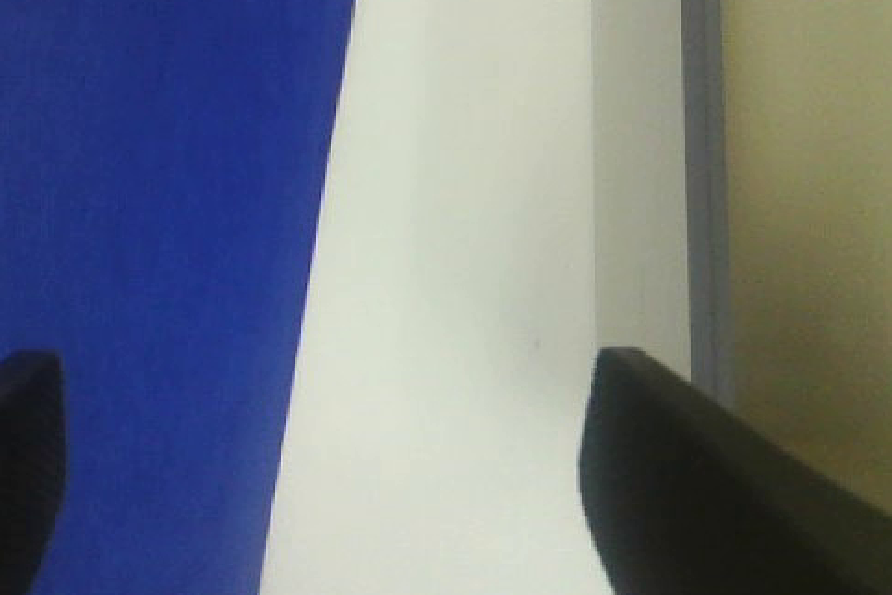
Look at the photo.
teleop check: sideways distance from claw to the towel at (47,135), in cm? left 13.2 centimeters
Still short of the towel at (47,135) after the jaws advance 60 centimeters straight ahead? nope
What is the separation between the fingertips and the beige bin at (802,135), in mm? 396 millimeters
